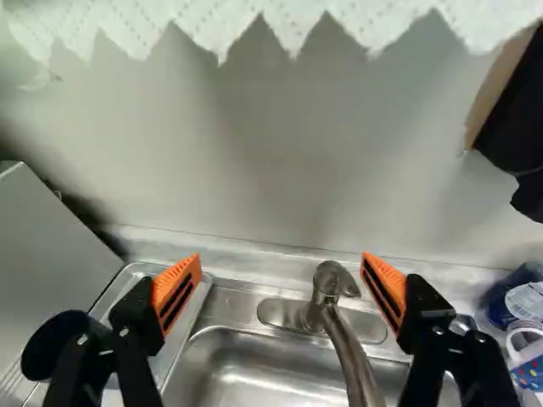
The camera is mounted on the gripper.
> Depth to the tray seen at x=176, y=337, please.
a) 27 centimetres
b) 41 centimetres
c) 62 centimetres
b
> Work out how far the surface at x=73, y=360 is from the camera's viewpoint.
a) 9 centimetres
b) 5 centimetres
a
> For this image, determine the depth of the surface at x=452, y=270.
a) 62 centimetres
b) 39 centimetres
b
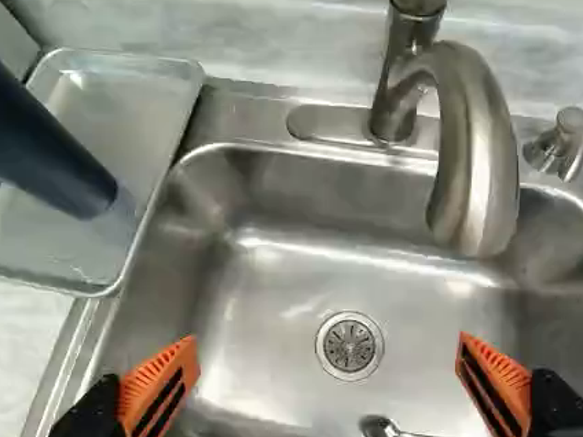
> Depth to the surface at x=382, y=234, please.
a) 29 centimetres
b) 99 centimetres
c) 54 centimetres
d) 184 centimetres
c
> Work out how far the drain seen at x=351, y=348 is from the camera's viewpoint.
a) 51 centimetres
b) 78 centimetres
a
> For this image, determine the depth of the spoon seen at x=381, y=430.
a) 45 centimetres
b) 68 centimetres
a
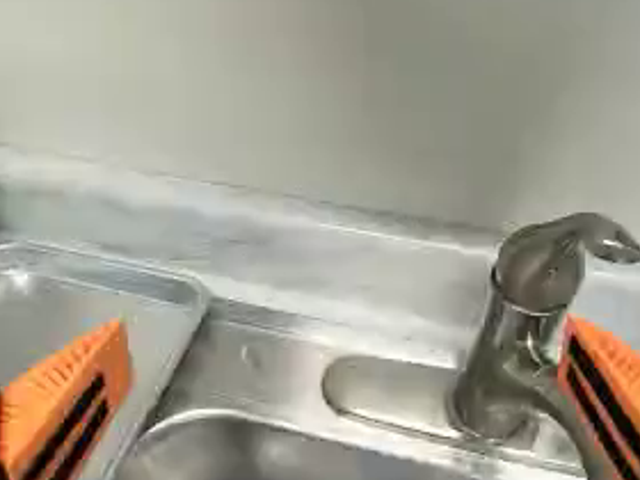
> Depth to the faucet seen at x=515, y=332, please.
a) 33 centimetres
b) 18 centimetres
a
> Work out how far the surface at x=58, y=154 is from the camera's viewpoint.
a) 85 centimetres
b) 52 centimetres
b
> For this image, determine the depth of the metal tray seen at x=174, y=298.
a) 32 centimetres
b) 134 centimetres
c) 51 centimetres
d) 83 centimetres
c
